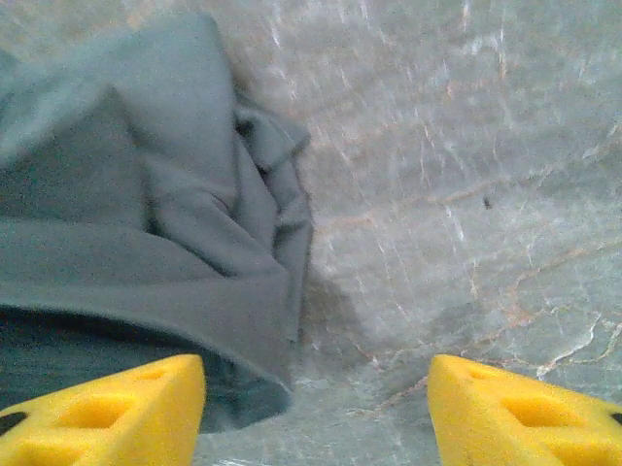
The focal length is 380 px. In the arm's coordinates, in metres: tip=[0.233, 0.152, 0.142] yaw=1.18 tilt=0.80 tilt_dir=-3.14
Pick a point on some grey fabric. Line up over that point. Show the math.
Grey fabric: pixel (156, 218)
Going straight down, the gripper lands at: (401, 351)
Offset right in the image ≈ -0.098 m
Offset up in the image ≈ 0.062 m
Image right, in the arm's axes = (cos(yaw), sin(yaw)) = (cos(1.18), sin(1.18)) = (0.381, 0.925)
Image up, in the arm's axes = (-sin(yaw), cos(yaw)) = (-0.925, 0.381)
Move = offset right × image right + offset up × image up = -0.098 × (0.381, 0.925) + 0.062 × (-0.925, 0.381) = (-0.095, -0.067) m
Goal = tip + move = (0.233, 0.152) + (-0.095, -0.067) = (0.138, 0.085) m
Length of the move = √((-0.095)² + (-0.067)²) = 0.116 m
Lined up before moving (within 0.02 m)? 0.116 ≥ 0.02, so no
